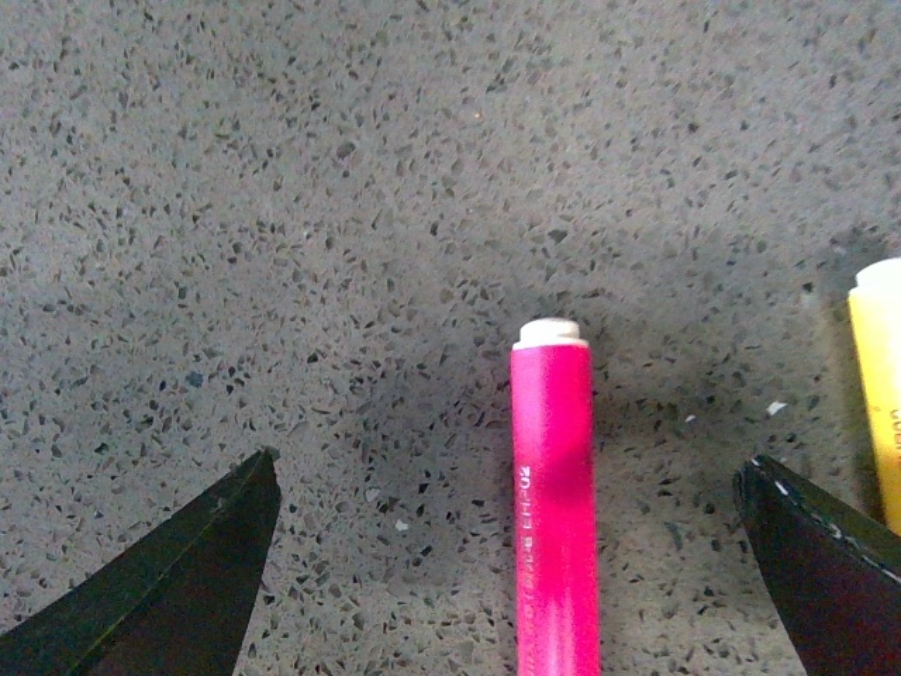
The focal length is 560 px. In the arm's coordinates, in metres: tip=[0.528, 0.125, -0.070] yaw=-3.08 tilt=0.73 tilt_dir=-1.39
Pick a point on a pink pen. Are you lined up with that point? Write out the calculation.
Pink pen: at (558, 633)
Where the gripper would land if lowered vertically: (496, 469)
Offset right in the image ≈ 0.011 m
Offset up in the image ≈ -0.029 m
Image right, in the arm's axes = (cos(yaw), sin(yaw)) = (cos(-3.08), sin(-3.08)) = (-0.998, -0.062)
Image up, in the arm's axes = (-sin(yaw), cos(yaw)) = (0.062, -0.998)
Move = offset right · image right + offset up · image up = 0.011 · (-0.998, -0.062) + (-0.029) · (0.062, -0.998) = (-0.013, 0.028) m
Goal = tip + move = (0.528, 0.125) + (-0.013, 0.028) = (0.515, 0.153) m
Distance to move = √((-0.013)² + 0.028²) = 0.031 m
Lined up (within 0.02 m)? 0.031 ≥ 0.02, so no
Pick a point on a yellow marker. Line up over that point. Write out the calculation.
Yellow marker: at (874, 302)
Where the gripper would land if lowered vertically: (496, 469)
Offset right in the image ≈ 0.071 m
Offset up in the image ≈ 0.032 m
Image right, in the arm's axes = (cos(yaw), sin(yaw)) = (cos(-3.08), sin(-3.08)) = (-0.998, -0.062)
Image up, in the arm's axes = (-sin(yaw), cos(yaw)) = (0.062, -0.998)
Move = offset right · image right + offset up · image up = 0.071 · (-0.998, -0.062) + 0.032 · (0.062, -0.998) = (-0.069, -0.036) m
Goal = tip + move = (0.528, 0.125) + (-0.069, -0.036) = (0.459, 0.089) m
Distance to move = √((-0.069)² + (-0.036)²) = 0.078 m
Lined up before the move (within 0.02 m)? 0.078 ≥ 0.02, so no
